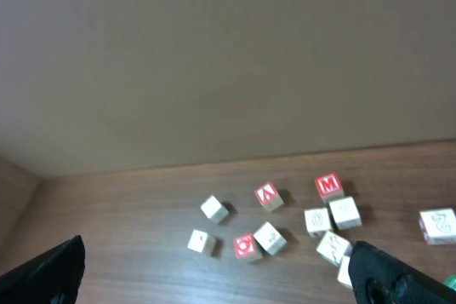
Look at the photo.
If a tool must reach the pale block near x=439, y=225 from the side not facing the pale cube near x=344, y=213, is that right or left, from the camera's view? right
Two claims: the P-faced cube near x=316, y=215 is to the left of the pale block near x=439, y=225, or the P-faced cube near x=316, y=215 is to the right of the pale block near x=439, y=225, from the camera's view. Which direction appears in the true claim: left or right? left
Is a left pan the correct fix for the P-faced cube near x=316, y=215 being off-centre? no
